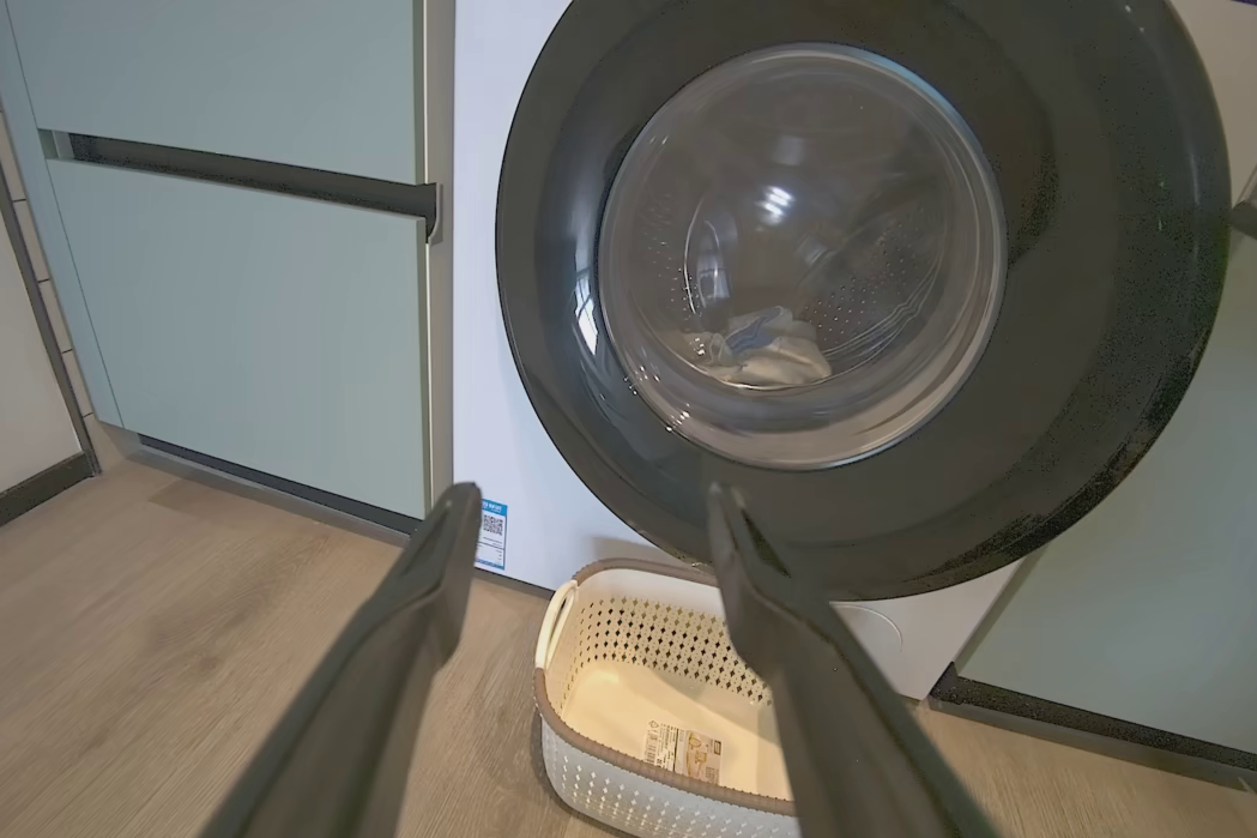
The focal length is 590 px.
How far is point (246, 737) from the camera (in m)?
0.595
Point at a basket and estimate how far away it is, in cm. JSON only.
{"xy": [658, 718], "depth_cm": 64.5}
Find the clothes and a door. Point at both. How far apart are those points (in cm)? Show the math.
Clothes: pixel (761, 350), depth ≈ 53.0 cm
Door: pixel (1103, 301), depth ≈ 29.6 cm
Gap in the image plane ≈ 11.5 cm
Depth gap = 53.0 − 29.6 = 23.4 cm
Distance = √(gap in the image plane² + depth gap²) = √(11.5² + 23.4²) = 26.1 cm
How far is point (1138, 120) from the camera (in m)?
0.257
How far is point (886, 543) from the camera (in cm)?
41.0
